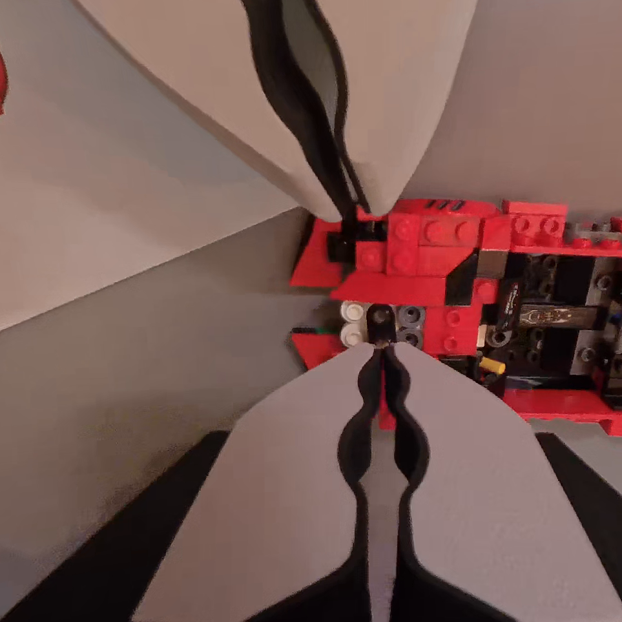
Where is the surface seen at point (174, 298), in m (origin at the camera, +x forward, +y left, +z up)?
(0.172, 0.040, 0.002)

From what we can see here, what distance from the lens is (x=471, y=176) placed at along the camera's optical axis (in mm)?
152

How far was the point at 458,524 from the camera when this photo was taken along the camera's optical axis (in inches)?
2.77

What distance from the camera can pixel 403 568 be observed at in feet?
0.221

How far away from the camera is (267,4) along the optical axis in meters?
0.087

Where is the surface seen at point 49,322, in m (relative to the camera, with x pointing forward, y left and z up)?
(0.178, 0.078, -0.006)

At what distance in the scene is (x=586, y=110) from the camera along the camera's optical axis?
14.3 centimetres

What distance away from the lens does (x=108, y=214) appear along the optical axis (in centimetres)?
16.5

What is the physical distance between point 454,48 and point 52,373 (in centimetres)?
15.8

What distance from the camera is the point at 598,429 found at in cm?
17.5

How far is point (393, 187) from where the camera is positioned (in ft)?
0.336

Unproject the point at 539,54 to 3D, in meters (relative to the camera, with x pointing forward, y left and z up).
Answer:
(0.141, -0.062, 0.067)

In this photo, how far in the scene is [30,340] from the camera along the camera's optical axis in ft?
0.593

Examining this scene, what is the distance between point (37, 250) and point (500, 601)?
0.524 feet
